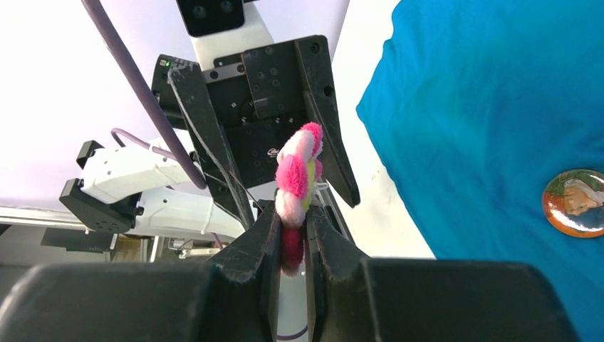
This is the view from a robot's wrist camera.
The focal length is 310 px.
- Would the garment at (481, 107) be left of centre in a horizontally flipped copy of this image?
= yes
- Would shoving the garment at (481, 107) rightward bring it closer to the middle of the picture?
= no
